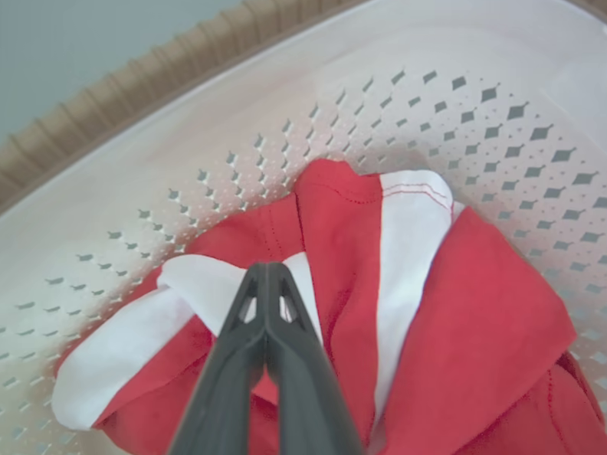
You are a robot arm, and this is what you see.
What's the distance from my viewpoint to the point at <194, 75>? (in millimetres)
89 mm
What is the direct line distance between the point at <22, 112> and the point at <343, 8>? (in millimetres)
204 mm
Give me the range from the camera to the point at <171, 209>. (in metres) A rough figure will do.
0.13 m
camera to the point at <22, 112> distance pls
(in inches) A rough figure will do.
8 in
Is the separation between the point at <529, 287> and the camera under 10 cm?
no
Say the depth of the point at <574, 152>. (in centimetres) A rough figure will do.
16 cm
